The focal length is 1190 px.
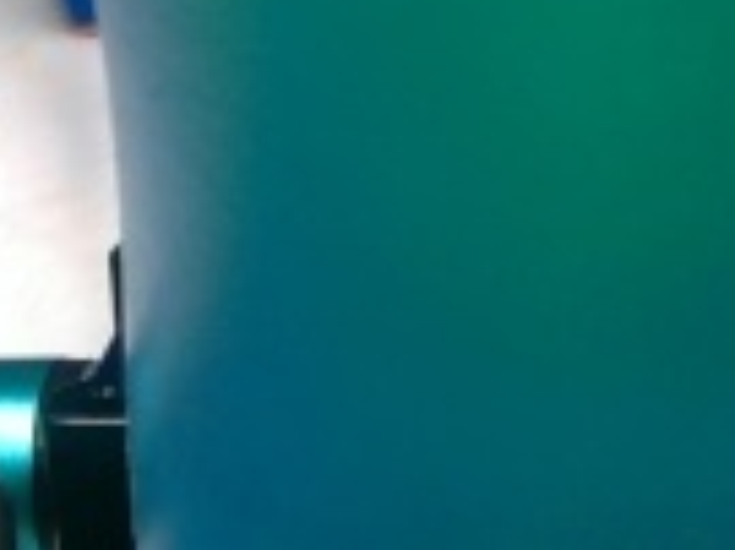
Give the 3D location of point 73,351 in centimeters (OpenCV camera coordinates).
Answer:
(-5.5, 1.4, 22.5)

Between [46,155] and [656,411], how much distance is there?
0.236m

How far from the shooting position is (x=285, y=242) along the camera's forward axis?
0.053m

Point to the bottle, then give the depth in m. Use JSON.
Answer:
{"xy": [645, 166], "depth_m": 0.046}

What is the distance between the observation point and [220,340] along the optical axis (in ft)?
0.191

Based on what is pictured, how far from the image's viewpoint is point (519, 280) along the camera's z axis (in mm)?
49

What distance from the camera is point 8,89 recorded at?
0.288 m

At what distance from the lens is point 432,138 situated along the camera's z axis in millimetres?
47

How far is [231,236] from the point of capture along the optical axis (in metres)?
0.054

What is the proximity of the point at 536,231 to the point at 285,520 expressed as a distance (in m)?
0.022

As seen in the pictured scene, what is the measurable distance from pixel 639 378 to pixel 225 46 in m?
0.023

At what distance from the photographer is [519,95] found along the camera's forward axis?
0.045m

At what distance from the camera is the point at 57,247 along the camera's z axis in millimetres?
246

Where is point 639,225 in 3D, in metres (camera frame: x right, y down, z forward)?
(0.011, -0.002, 0.047)
